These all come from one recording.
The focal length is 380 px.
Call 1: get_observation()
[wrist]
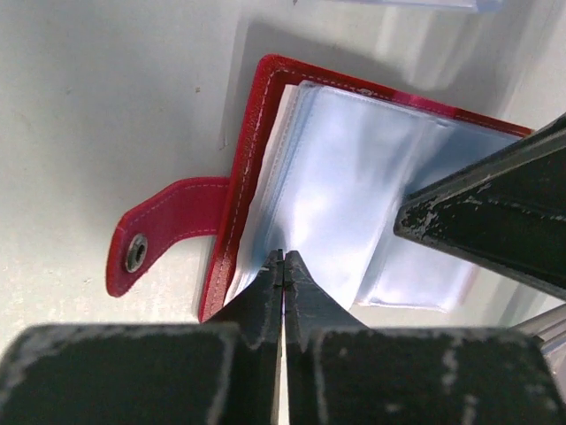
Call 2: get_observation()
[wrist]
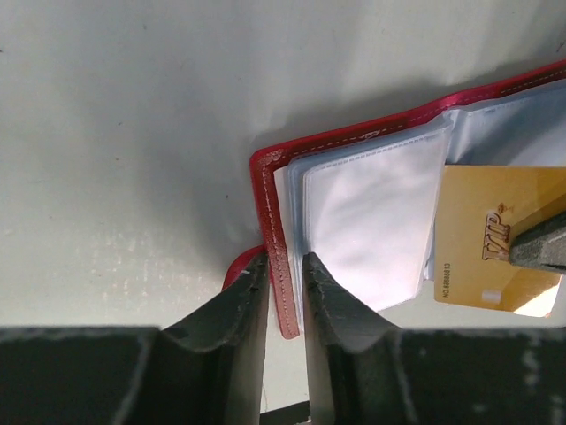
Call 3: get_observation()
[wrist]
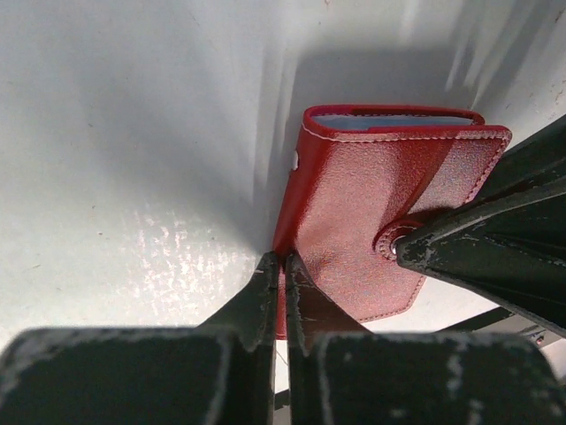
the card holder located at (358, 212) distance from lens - 0.138 m.
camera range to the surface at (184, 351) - 0.033 m.
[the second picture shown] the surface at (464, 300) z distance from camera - 0.194 m.
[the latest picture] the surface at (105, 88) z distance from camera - 0.093 m.
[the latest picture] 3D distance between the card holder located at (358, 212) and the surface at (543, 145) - 0.064 m.
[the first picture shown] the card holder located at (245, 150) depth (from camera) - 0.124 m.
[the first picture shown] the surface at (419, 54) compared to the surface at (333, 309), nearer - The surface at (333, 309).
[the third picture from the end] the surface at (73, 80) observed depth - 0.094 m.
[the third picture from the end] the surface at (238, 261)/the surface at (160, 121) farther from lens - The surface at (238, 261).
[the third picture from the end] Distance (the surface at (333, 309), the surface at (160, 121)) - 0.071 m.
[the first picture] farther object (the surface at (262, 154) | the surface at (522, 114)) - The surface at (522, 114).
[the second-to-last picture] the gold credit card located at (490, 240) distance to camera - 0.169 m.
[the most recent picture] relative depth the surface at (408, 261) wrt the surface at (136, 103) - 0.052 m.
